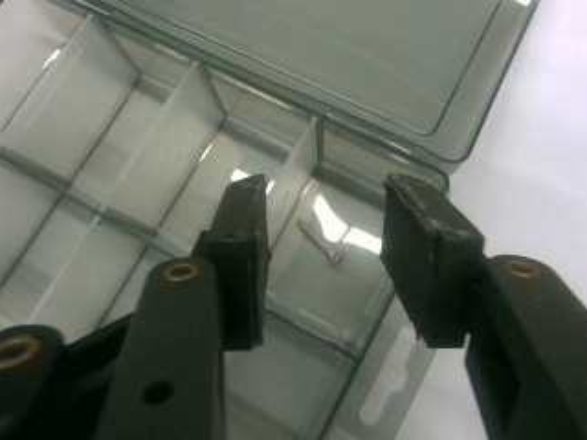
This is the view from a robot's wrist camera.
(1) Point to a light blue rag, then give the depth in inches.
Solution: I don't see the light blue rag anywhere in the frame.
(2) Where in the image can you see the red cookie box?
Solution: I don't see any red cookie box in this image.
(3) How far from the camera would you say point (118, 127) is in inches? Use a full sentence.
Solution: From where the picture was taken, point (118, 127) is about 7.3 inches away.
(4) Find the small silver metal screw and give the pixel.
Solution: (320, 242)
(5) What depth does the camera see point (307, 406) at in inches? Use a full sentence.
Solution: Looking through the camera, point (307, 406) is about 6.1 inches away.
